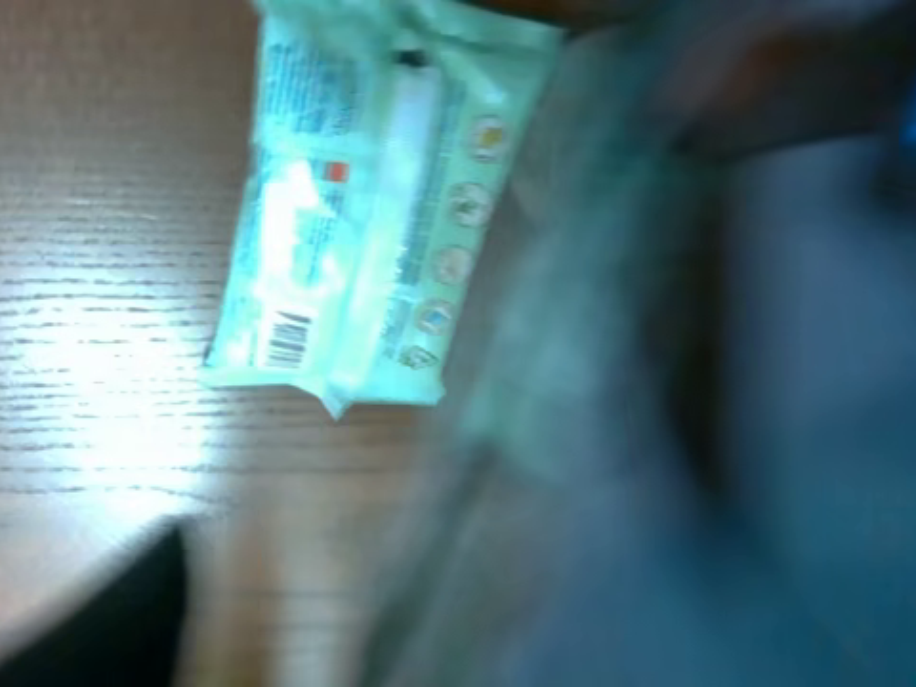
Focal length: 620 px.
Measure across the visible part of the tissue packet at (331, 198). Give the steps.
Actual span ~ 6.9 cm
Edges: (247, 185), (486, 223)
Span in the image = sqrt((486 - 247)**2 + (223 - 185)**2) = 242 px
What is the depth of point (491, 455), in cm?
25.5
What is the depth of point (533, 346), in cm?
23.4
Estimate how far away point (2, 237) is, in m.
0.187
